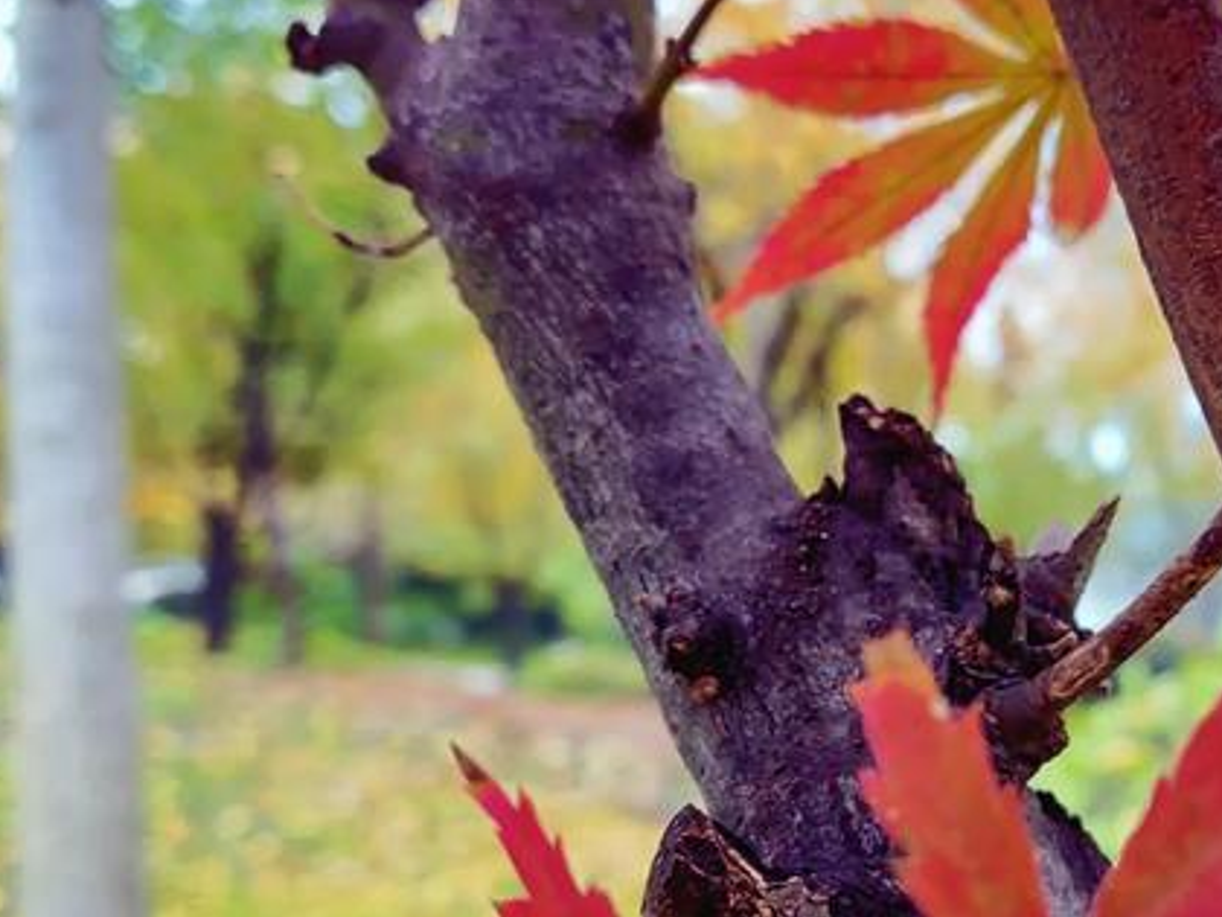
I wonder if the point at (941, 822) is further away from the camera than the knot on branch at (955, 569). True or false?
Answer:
False
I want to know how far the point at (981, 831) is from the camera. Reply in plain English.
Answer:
16.5 centimetres or so.
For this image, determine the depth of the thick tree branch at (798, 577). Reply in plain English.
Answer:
I'd estimate 23.7 centimetres.
